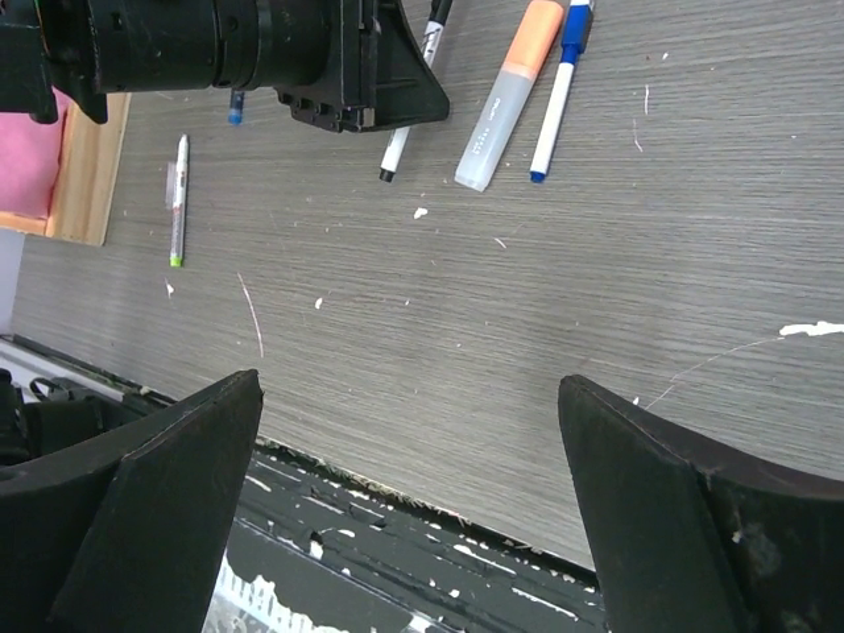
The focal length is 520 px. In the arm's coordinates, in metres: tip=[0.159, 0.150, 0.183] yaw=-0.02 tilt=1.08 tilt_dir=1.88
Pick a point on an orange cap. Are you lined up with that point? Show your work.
Orange cap: at (537, 32)
Spot straight below the gripper: (567, 382)
Error right in the image ~ -0.004 m
Error up in the image ~ 0.208 m
Image right, in the arm's axes = (cos(yaw), sin(yaw)) = (cos(-0.02), sin(-0.02)) = (1.000, -0.020)
Image up, in the arm's axes = (-sin(yaw), cos(yaw)) = (0.020, 1.000)
Move = error right * image right + error up * image up = -0.004 * (1.000, -0.020) + 0.208 * (0.020, 1.000) = (0.000, 0.208) m
Target = tip + move = (0.159, 0.150) + (0.000, 0.208) = (0.159, 0.358) m
Distance to move = sqrt(0.000**2 + 0.208**2) = 0.208 m
Lined up (within 0.02 m)? 0.208 >= 0.02, so no
